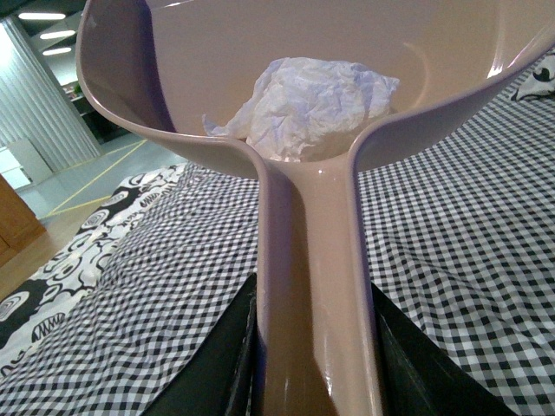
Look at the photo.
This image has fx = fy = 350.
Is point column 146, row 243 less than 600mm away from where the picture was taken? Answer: no
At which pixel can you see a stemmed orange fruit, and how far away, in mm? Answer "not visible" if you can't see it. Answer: not visible
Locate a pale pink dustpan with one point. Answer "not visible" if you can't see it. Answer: column 312, row 261
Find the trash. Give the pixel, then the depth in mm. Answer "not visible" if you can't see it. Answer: column 303, row 107, 150mm
